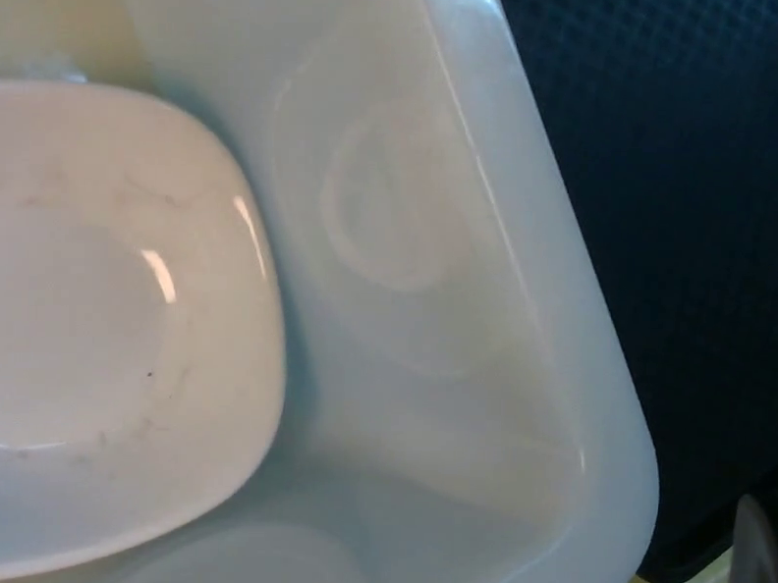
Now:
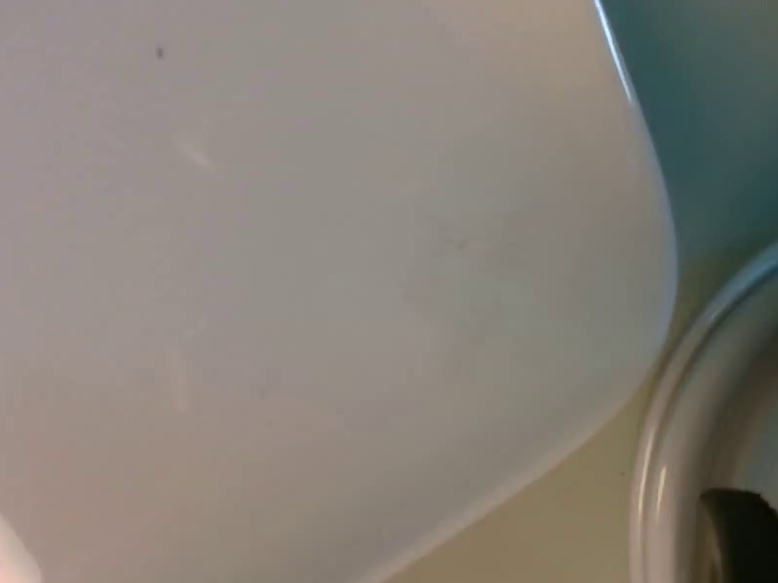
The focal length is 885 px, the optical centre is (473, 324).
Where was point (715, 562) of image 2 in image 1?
on the gripper
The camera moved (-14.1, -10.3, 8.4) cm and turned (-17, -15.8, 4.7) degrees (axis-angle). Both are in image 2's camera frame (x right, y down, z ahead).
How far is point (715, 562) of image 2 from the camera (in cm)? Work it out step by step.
In image 1: it moves with the camera, so can't triangulate
Depth by eye: about 10.1 cm
